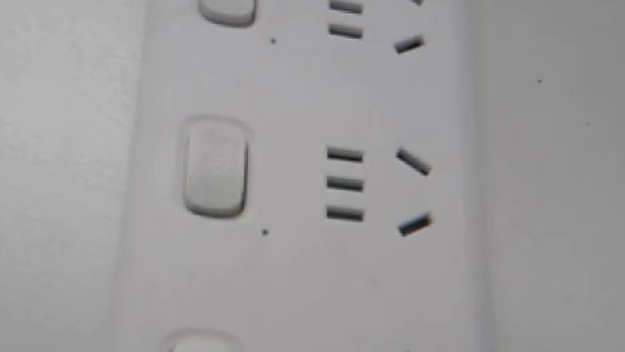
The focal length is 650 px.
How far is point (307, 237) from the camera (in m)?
0.12
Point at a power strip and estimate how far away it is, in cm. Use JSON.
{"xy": [299, 288], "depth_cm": 11.7}
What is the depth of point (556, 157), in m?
0.17
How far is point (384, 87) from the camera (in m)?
0.13
